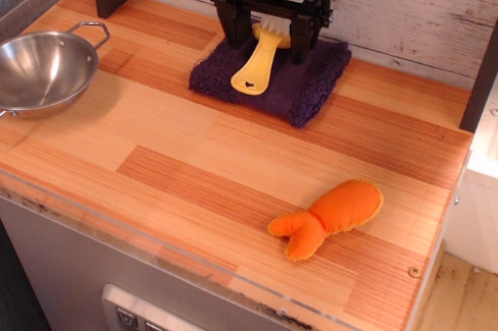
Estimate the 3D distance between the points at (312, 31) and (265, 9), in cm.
4.1
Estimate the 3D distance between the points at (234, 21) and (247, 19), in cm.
2.4
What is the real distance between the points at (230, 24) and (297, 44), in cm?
5.8
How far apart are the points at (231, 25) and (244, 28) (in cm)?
2.1
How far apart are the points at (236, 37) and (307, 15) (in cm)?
7.4
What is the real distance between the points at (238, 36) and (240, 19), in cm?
1.4
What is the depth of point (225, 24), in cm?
49.7
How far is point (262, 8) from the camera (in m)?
0.477
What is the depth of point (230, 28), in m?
0.496
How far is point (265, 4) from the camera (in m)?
0.473
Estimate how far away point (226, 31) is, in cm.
50.1
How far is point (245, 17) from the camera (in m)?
0.508
